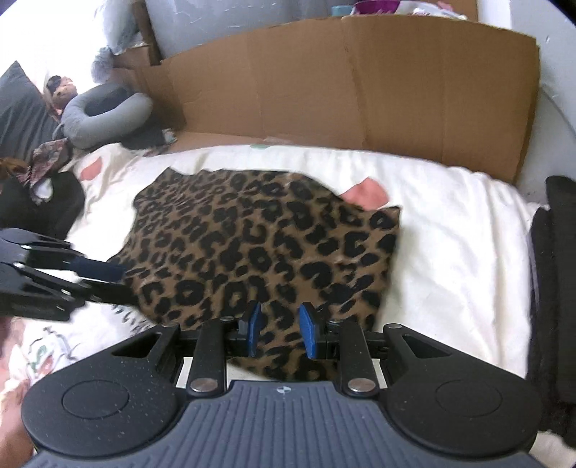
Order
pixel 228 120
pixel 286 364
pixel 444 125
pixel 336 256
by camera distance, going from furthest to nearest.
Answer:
pixel 228 120
pixel 444 125
pixel 336 256
pixel 286 364

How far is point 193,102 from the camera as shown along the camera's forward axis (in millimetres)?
551

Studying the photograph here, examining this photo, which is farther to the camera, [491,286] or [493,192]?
[493,192]

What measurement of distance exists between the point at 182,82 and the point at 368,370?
2.222 feet

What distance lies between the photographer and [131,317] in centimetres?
23.9

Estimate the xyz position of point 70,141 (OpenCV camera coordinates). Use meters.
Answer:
(-0.537, -0.263, 0.467)

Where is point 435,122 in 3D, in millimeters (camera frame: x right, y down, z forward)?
(184, -154, 269)

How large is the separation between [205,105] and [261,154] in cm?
26.8

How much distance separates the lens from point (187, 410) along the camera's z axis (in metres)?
0.048

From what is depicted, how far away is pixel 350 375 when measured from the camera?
0.199 feet

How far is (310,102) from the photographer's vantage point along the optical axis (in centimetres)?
37.0

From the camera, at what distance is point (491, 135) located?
0.226 m

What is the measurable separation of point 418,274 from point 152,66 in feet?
2.403

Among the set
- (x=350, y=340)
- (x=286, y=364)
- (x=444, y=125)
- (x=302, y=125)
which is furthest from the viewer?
(x=302, y=125)

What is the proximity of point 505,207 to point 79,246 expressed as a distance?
1.961 ft

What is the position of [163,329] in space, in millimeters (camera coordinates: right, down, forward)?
(-42, 28, 82)

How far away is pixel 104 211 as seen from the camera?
15.87 inches

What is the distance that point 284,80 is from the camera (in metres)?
0.368

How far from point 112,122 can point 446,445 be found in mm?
738

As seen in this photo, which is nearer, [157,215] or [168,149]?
[157,215]

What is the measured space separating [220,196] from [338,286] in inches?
6.19

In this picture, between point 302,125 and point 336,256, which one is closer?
point 336,256

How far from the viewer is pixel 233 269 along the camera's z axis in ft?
0.733
